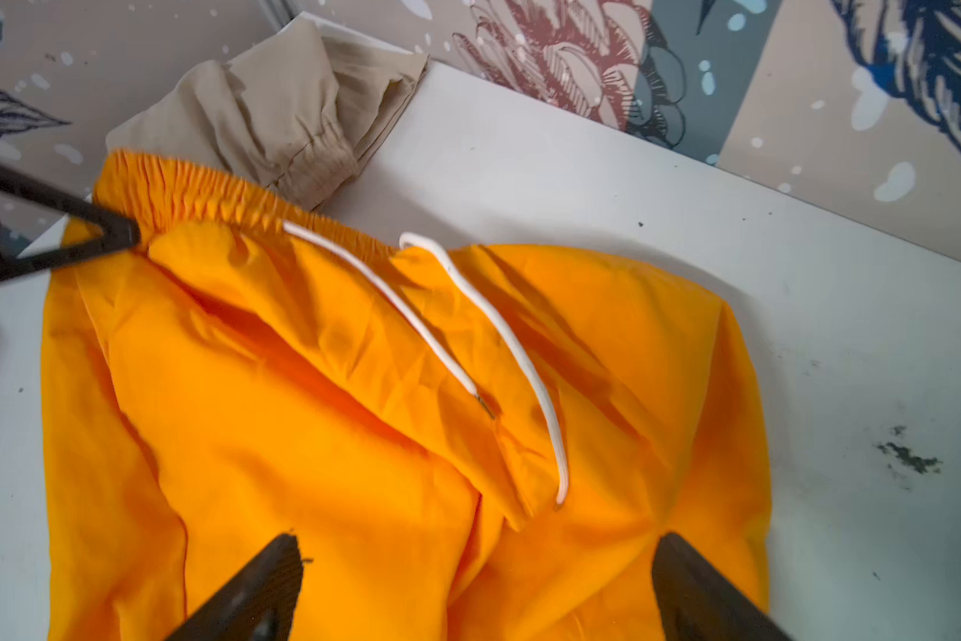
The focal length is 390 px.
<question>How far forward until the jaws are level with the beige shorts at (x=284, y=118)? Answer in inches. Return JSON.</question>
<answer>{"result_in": 13.5}</answer>
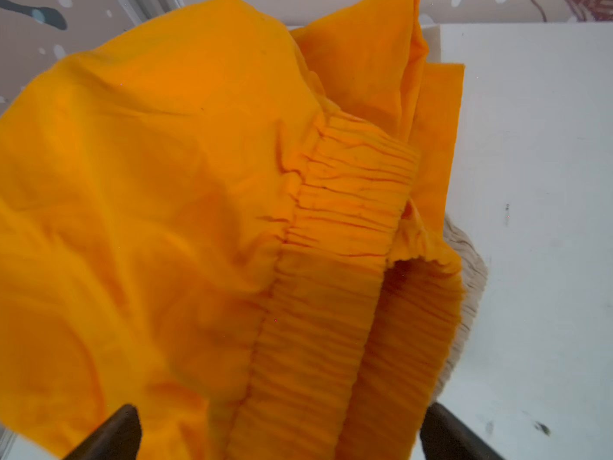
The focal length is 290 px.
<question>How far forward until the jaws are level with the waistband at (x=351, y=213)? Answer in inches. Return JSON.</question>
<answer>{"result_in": 1.4}</answer>
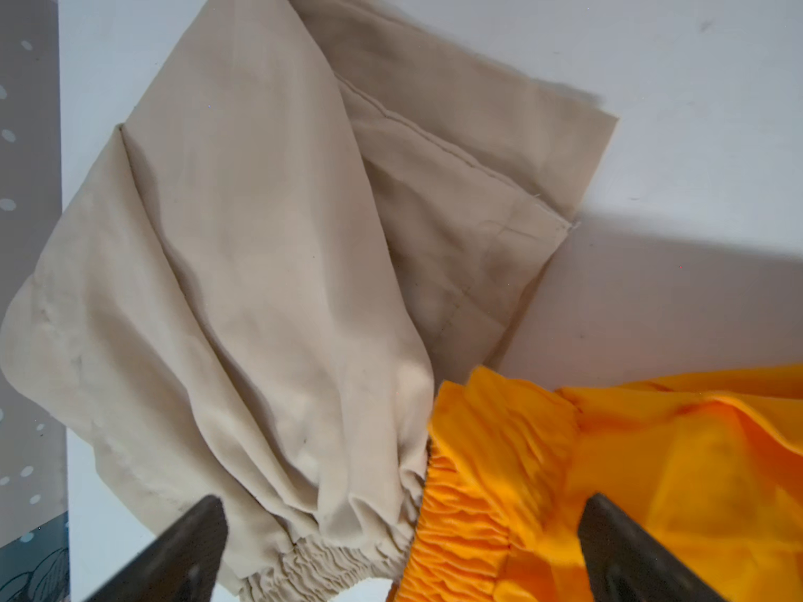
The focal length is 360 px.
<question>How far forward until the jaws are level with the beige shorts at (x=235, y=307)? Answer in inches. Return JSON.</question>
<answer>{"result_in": 3.3}</answer>
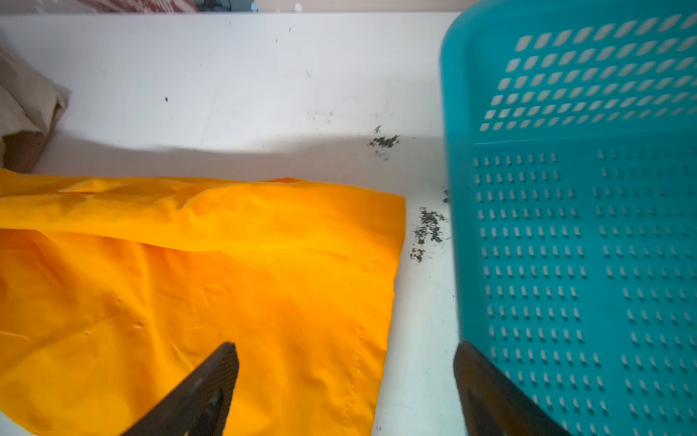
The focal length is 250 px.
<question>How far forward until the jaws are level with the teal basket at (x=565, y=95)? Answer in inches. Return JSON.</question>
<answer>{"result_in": 5.1}</answer>
